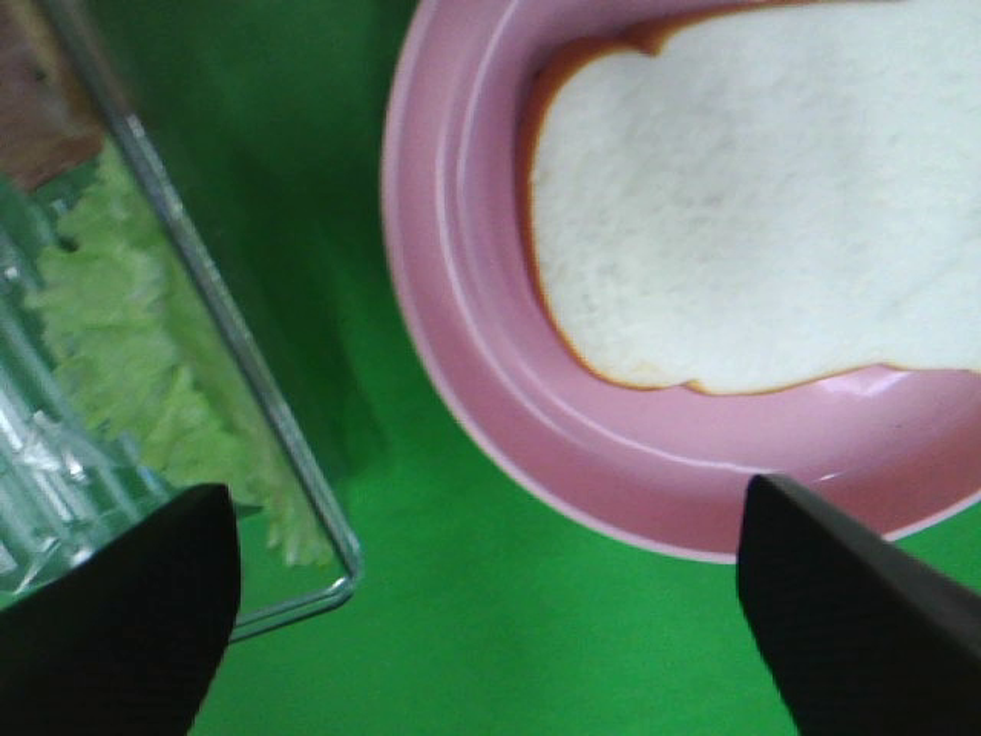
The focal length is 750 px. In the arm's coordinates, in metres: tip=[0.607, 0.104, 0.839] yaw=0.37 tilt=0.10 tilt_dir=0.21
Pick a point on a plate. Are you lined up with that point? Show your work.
Plate: at (652, 468)
Going straight down, the gripper lands at: (453, 341)
Offset right in the image ≈ 0.060 m
Offset up in the image ≈ -0.046 m
Image right, in the arm's axes = (cos(yaw), sin(yaw)) = (cos(0.37), sin(0.37)) = (0.932, 0.362)
Image up, in the arm's axes = (-sin(yaw), cos(yaw)) = (-0.362, 0.932)
Move = offset right · image right + offset up · image up = 0.060 · (0.932, 0.362) + (-0.046) · (-0.362, 0.932) = (0.073, -0.021) m
New position = tip + move = (0.607, 0.104) + (0.073, -0.021) = (0.680, 0.083) m
Length of the move = √(0.073² + (-0.021)²) = 0.076 m
Lined up (within 0.02 m)? 0.076 ≥ 0.02, so no
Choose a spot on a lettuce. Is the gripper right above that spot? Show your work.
Lettuce: at (144, 364)
Going straight down, the gripper lands at: (453, 341)
Offset right in the image ≈ -0.085 m
Offset up in the image ≈ -0.015 m
Image right, in the arm's axes = (cos(yaw), sin(yaw)) = (cos(0.37), sin(0.37)) = (0.932, 0.362)
Image up, in the arm's axes = (-sin(yaw), cos(yaw)) = (-0.362, 0.932)
Move = offset right · image right + offset up · image up = -0.085 · (0.932, 0.362) + (-0.015) · (-0.362, 0.932) = (-0.074, -0.045) m
New position = tip + move = (0.607, 0.104) + (-0.074, -0.045) = (0.533, 0.059) m
Length of the move = √((-0.074)² + (-0.045)²) = 0.087 m
Lined up (within 0.02 m)? 0.087 ≥ 0.02, so no
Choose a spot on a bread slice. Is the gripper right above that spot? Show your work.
Bread slice: at (751, 184)
Going straight down, the gripper lands at: (453, 341)
Offset right in the image ≈ 0.072 m
Offset up in the image ≈ 0.041 m
Image right, in the arm's axes = (cos(yaw), sin(yaw)) = (cos(0.37), sin(0.37)) = (0.932, 0.362)
Image up, in the arm's axes = (-sin(yaw), cos(yaw)) = (-0.362, 0.932)
Move = offset right · image right + offset up · image up = 0.072 · (0.932, 0.362) + 0.041 · (-0.362, 0.932) = (0.052, 0.064) m
New position = tip + move = (0.607, 0.104) + (0.052, 0.064) = (0.659, 0.168) m
Length of the move = √(0.052² + 0.064²) = 0.082 m
Lined up (within 0.02 m)? 0.082 ≥ 0.02, so no
